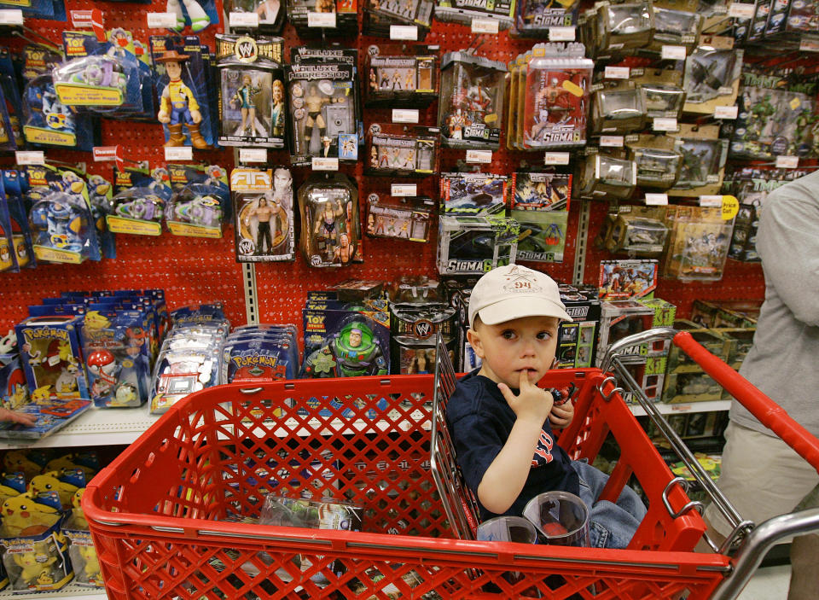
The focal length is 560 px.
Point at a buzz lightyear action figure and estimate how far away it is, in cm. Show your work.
Pixel: (348, 354)
Opposite edges: (304, 365), (380, 346)
Apparent span = sqrt((380 - 304)**2 + (365 - 346)**2) = 78 px
Actual span ~ 20.6 cm
Distance from the camera = focal length * actual span / apparent span = 560 * 20.6 / 78 = 147.9 cm
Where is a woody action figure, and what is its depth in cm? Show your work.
Pixel: (179, 104)
Opposite edges: (168, 50), (194, 147)
Apparent span = sqrt((194 - 168)**2 + (147 - 50)**2) = 100 px
Actual span ~ 26.5 cm
Distance from the camera = focal length * actual span / apparent span = 560 * 26.5 / 100 = 148.4 cm
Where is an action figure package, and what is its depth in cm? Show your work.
Pixel: (251, 90)
Opposite edges: (246, 36), (256, 145)
Apparent span = sqrt((256 - 246)**2 + (145 - 36)**2) = 109 px
Actual span ~ 28.6 cm
Distance from the camera = focal length * actual span / apparent span = 560 * 28.6 / 109 = 146.9 cm
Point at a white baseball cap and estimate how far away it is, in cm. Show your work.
Pixel: (514, 296)
Opposite edges: (469, 298), (560, 294)
Apparent span = sqrt((560 - 469)**2 + (298 - 294)**2) = 91 px
Actual span ~ 15.5 cm
Distance from the camera = focal length * actual span / apparent span = 560 * 15.5 / 91 = 95.4 cm
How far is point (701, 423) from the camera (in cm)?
185.4
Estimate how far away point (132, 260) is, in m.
1.71
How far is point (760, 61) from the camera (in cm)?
184.8
